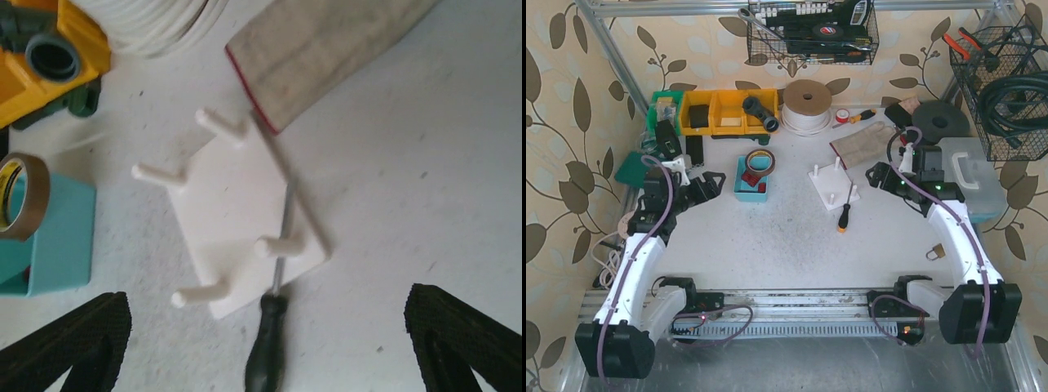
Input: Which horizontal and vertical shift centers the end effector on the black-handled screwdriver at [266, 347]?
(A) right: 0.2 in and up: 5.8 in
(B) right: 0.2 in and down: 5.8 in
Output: B
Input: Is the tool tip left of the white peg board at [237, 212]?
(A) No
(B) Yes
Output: A
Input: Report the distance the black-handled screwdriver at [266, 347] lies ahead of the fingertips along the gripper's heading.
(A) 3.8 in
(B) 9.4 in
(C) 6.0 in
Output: A
